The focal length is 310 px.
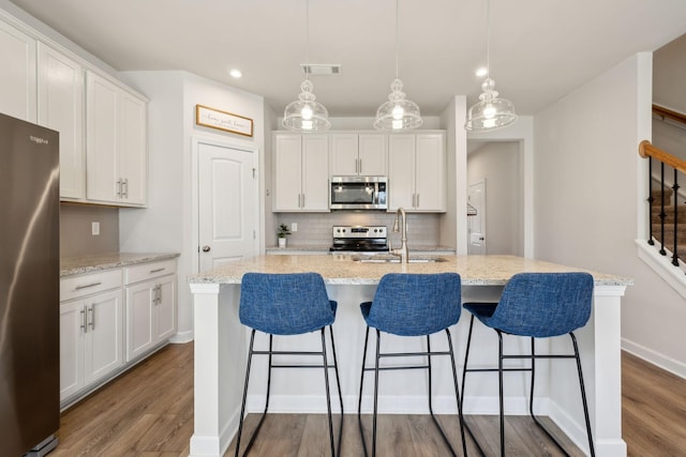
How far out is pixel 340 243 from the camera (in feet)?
13.8

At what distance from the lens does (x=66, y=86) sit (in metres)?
2.26

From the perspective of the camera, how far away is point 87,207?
2.75 m

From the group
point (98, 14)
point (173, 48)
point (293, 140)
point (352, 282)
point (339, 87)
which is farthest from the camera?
point (293, 140)

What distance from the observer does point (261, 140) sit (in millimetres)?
3676

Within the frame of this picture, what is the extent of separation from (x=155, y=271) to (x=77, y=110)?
137cm

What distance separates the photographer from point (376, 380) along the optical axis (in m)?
1.51

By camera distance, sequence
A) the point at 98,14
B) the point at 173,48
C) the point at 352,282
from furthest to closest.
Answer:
the point at 173,48, the point at 98,14, the point at 352,282

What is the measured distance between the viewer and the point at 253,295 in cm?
144

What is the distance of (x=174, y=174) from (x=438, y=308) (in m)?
2.84

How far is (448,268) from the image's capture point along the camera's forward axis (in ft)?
6.09

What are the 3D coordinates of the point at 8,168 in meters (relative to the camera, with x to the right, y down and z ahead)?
(-1.50, -0.27, 1.41)

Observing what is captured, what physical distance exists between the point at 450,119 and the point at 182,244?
3.34 meters

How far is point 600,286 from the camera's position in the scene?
1.54m

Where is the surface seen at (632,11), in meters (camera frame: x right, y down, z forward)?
(2.05, -1.54, 2.22)

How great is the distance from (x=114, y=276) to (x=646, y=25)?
4391mm

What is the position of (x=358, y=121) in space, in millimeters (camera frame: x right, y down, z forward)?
(217, -1499, 4387)

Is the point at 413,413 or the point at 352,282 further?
the point at 413,413

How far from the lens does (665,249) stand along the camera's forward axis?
8.55 feet

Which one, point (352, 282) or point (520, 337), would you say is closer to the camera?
point (352, 282)

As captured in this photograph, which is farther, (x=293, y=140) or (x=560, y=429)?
(x=293, y=140)

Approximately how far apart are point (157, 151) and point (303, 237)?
2.05 meters

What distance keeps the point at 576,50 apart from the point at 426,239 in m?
2.53
